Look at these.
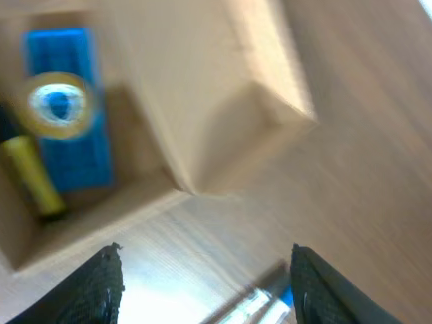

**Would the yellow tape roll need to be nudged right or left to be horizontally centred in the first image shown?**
right

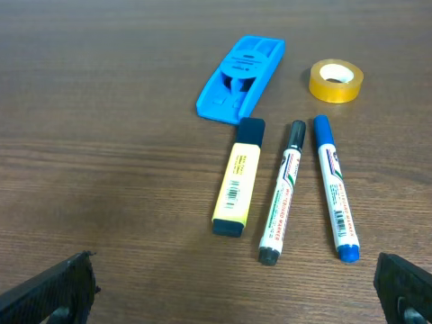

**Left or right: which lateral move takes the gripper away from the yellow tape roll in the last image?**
left

